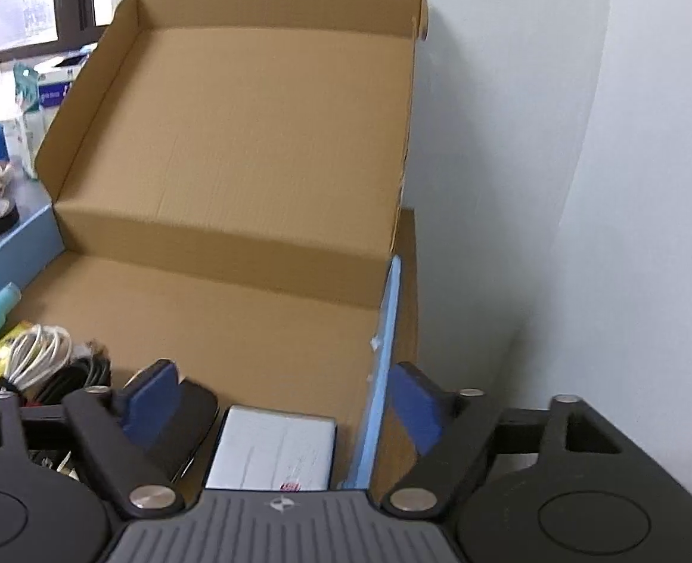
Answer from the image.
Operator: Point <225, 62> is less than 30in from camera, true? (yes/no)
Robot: yes
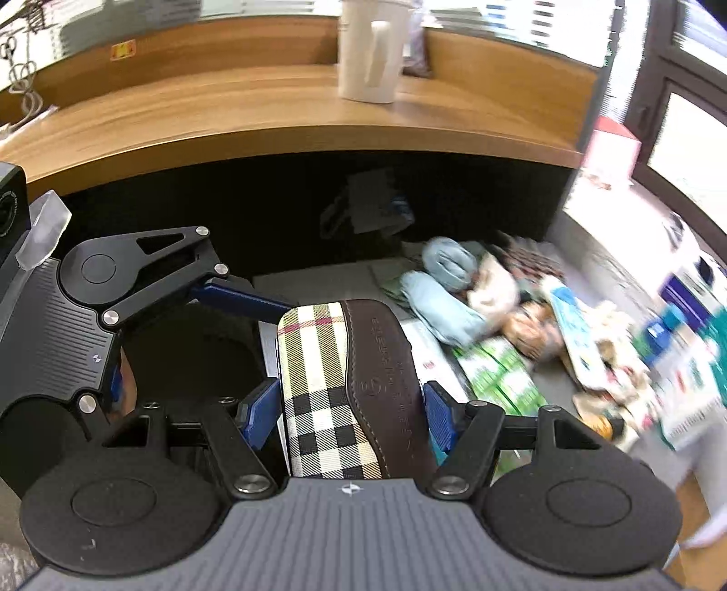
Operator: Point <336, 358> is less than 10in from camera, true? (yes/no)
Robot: yes
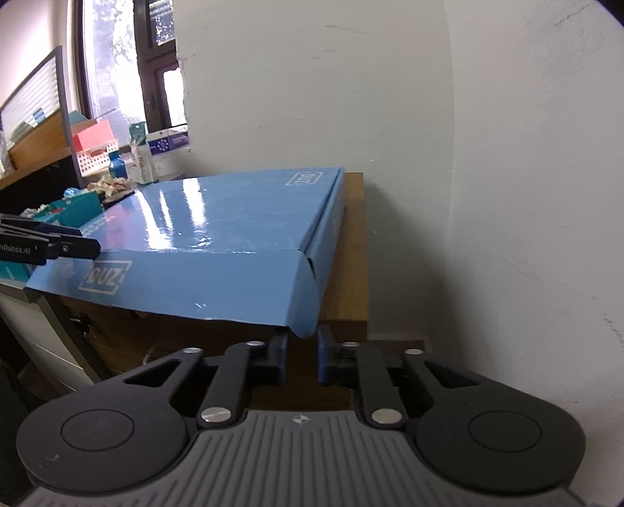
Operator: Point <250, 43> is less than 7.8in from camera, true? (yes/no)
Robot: no
